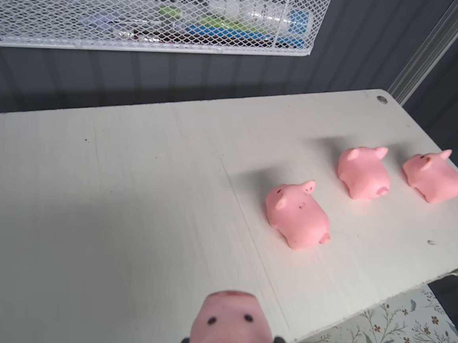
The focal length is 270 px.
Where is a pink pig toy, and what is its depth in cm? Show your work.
Pixel: (434, 178)
Edges: (426, 154), (441, 201)
Apparent size = √((441 - 426)² + (201 - 154)²) = 49 px
Physical size ≈ 3.9 cm
Distance = focal length × physical size / apparent size = 270 × 3.9 / 49 = 21.5 cm
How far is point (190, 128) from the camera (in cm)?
22.6
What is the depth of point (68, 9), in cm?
23.5
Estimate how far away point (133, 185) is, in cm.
18.5
